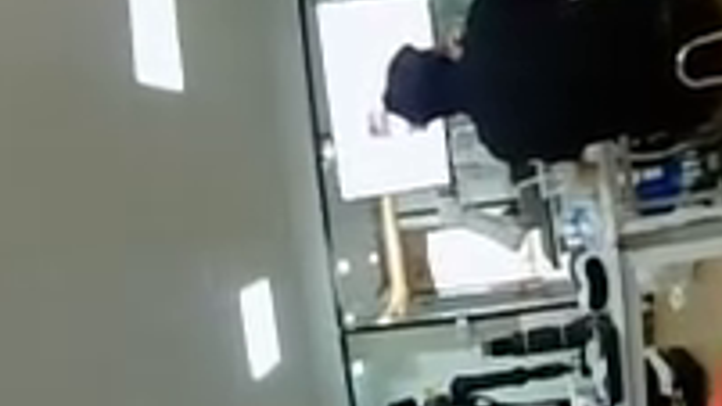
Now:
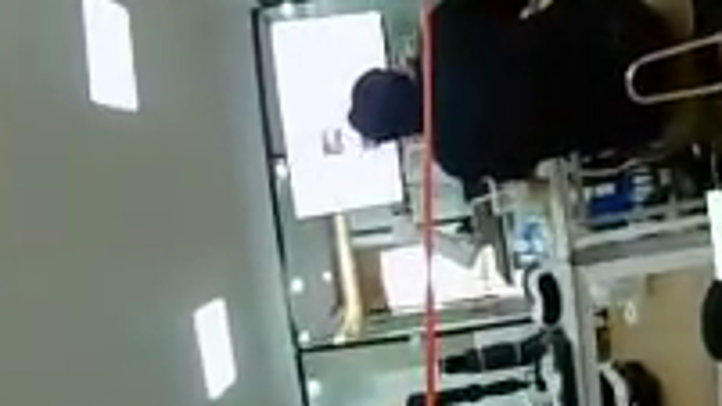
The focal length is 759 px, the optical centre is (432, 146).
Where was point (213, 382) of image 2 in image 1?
[257, 363]
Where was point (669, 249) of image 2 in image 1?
[717, 235]
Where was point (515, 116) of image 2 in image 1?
[563, 98]
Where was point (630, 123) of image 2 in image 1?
[679, 106]
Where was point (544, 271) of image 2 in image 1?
[591, 255]
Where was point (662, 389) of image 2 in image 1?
[706, 376]
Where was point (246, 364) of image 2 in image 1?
[290, 345]
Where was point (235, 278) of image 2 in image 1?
[280, 259]
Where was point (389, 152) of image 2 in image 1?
[436, 134]
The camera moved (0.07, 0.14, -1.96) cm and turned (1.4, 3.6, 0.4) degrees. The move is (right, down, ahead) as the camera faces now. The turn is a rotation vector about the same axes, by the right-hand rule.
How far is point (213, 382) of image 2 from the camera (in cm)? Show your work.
Match in image 1: (257, 363)
Lens distortion: too large to triangulate
Depth by eye ≈ 458.4 cm
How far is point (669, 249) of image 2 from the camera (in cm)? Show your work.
Match in image 1: (717, 235)
Lens distortion: too large to triangulate
Depth by eye ≈ 201.6 cm
